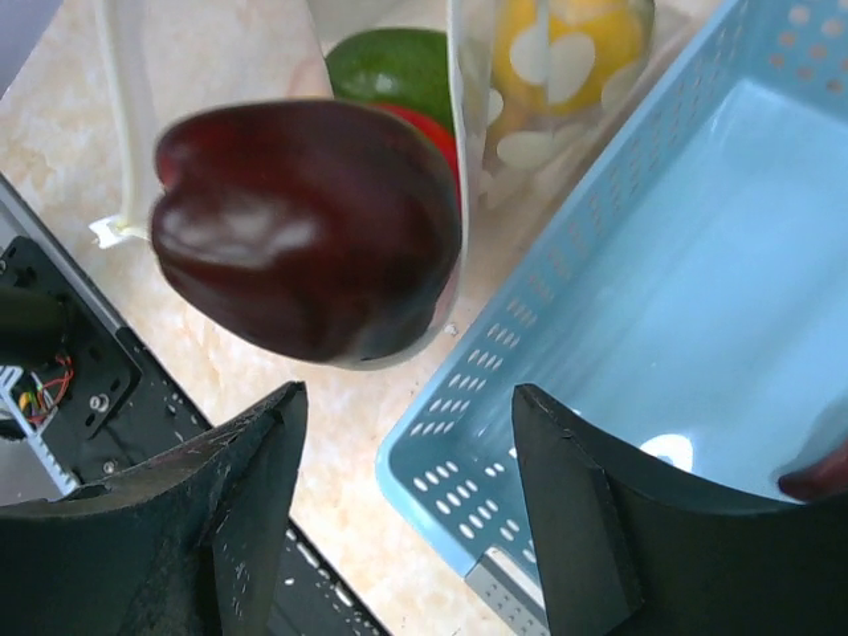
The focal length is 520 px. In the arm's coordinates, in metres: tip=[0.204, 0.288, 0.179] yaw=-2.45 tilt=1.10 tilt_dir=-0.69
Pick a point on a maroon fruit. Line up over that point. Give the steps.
Maroon fruit: at (305, 225)
Spot straight below the gripper: (509, 408)
Offset right in the image ≈ -0.010 m
Offset up in the image ≈ 0.035 m
Image right, in the arm's axes = (cos(yaw), sin(yaw)) = (cos(-2.45), sin(-2.45)) = (-0.770, -0.638)
Image up, in the arm's axes = (-sin(yaw), cos(yaw)) = (0.638, -0.770)
Move = offset right × image right + offset up × image up = -0.010 × (-0.770, -0.638) + 0.035 × (0.638, -0.770) = (0.030, -0.021) m
Goal = tip + move = (0.204, 0.288) + (0.030, -0.021) = (0.234, 0.267) m
Length of the move = √(0.030² + (-0.021)²) = 0.037 m
Lined up before the move (within 0.02 m)? 0.037 ≥ 0.02, so no
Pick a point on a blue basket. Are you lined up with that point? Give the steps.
Blue basket: at (529, 353)
Spot straight below the gripper: (509, 408)
Offset right in the image ≈ 0.013 m
Offset up in the image ≈ 0.031 m
Image right, in the arm's axes = (cos(yaw), sin(yaw)) = (cos(-2.45), sin(-2.45)) = (-0.770, -0.638)
Image up, in the arm's axes = (-sin(yaw), cos(yaw)) = (0.638, -0.770)
Move = offset right × image right + offset up × image up = 0.013 × (-0.770, -0.638) + 0.031 × (0.638, -0.770) = (0.010, -0.032) m
Goal = tip + move = (0.204, 0.288) + (0.010, -0.032) = (0.214, 0.256) m
Length of the move = √(0.010² + (-0.032)²) = 0.034 m
Lined up (within 0.02 m)? 0.034 ≥ 0.02, so no
